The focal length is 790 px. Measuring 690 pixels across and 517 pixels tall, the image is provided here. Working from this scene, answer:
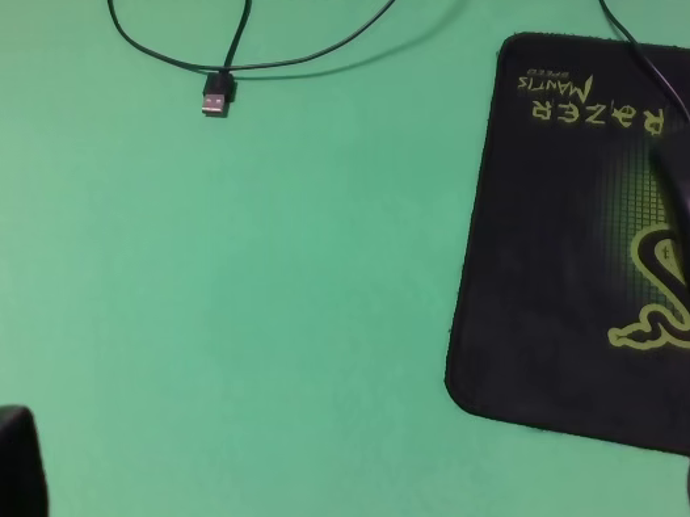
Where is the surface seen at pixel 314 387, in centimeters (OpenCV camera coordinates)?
(-1.4, 6.0, 37.2)

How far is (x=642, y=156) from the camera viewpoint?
17.07 inches

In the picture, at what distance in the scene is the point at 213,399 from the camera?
370 millimetres

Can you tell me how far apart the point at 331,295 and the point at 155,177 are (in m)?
0.125

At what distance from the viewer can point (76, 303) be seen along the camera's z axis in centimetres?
40.1

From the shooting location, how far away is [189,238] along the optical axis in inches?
16.49

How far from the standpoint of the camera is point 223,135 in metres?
0.456

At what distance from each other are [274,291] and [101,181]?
4.87 inches

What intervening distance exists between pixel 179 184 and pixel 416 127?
13.7cm

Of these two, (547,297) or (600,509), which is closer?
(600,509)

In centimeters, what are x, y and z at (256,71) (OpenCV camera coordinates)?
(-5.4, -11.3, 48.1)

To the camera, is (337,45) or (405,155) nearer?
(405,155)

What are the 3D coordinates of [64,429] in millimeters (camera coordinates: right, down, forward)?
(-128, 79, 366)

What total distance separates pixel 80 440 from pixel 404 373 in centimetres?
15.1

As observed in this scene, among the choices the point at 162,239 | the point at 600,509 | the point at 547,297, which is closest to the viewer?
the point at 600,509

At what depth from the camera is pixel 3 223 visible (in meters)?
0.430

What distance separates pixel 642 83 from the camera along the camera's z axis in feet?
1.518

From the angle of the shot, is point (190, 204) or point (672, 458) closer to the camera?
point (672, 458)

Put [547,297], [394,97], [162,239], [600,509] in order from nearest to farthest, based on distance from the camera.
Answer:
[600,509]
[547,297]
[162,239]
[394,97]

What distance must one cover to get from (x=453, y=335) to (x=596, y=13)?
24.4cm

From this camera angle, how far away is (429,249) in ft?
1.343

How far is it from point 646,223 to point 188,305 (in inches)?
9.26

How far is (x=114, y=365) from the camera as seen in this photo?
38.2 cm
